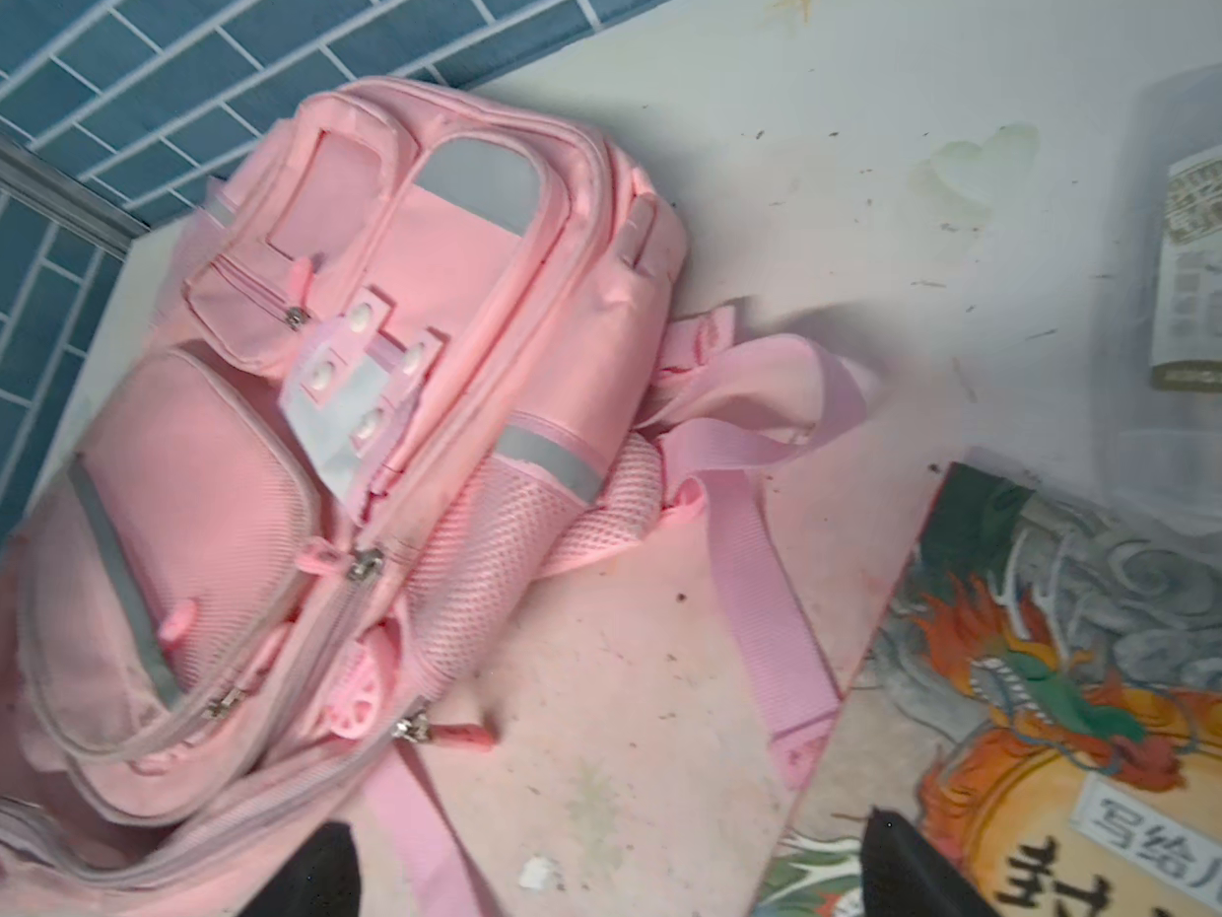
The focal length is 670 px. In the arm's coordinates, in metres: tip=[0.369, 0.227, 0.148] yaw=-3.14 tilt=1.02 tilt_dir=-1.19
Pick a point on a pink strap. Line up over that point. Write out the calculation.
Pink strap: pixel (753, 568)
Going straight down, the gripper lands at: (824, 830)
Error right in the image: about -0.014 m
Error up in the image: about 0.077 m
Image right, in the arm's axes = (cos(yaw), sin(yaw)) = (cos(-3.14), sin(-3.14)) = (-1.000, -0.002)
Image up, in the arm's axes = (-sin(yaw), cos(yaw)) = (0.002, -1.000)
Move = error right * image right + error up * image up = -0.014 * (-1.000, -0.002) + 0.077 * (0.002, -1.000) = (0.014, -0.077) m
Target = tip + move = (0.369, 0.227) + (0.014, -0.077) = (0.383, 0.150) m
Distance to move = sqrt(0.014^2 + (-0.077)^2) = 0.078 m
Lined up to begin with (within 0.02 m)? 0.078 >= 0.02, so no
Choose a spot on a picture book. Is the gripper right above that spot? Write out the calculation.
Picture book: pixel (1172, 824)
Going straight down, the gripper lands at: (824, 830)
Error right in the image: about 0.084 m
Error up in the image: about 0.001 m
Image right, in the arm's axes = (cos(yaw), sin(yaw)) = (cos(-3.14), sin(-3.14)) = (-1.000, -0.002)
Image up, in the arm's axes = (-sin(yaw), cos(yaw)) = (0.002, -1.000)
Move = error right * image right + error up * image up = 0.084 * (-1.000, -0.002) + 0.001 * (0.002, -1.000) = (-0.084, -0.001) m
Target = tip + move = (0.369, 0.227) + (-0.084, -0.001) = (0.285, 0.226) m
Distance to move = sqrt((-0.084)^2 + (-0.001)^2) = 0.084 m
Lined up (within 0.02 m)? 0.084 >= 0.02, so no
